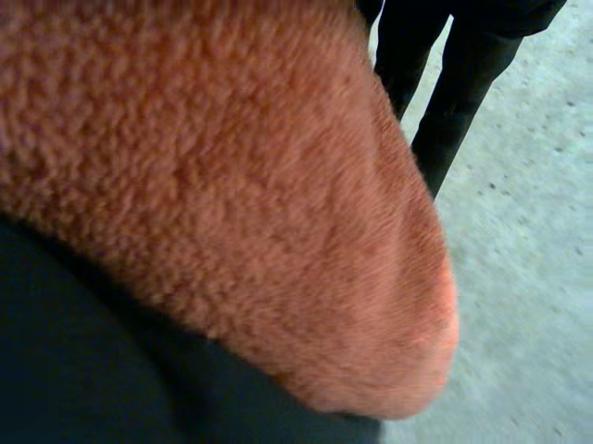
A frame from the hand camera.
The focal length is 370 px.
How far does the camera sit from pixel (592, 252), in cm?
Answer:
Maybe 48.1 centimeters.
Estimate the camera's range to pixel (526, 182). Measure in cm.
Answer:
Roughly 50.8 centimeters from the viewpoint.
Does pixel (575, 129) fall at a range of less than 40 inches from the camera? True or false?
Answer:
True
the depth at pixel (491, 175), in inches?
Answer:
Close to 20.3 inches.
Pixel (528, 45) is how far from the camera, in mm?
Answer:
About 546 millimeters from the camera.
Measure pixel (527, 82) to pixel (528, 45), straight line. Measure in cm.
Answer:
Approximately 6.2 centimeters.
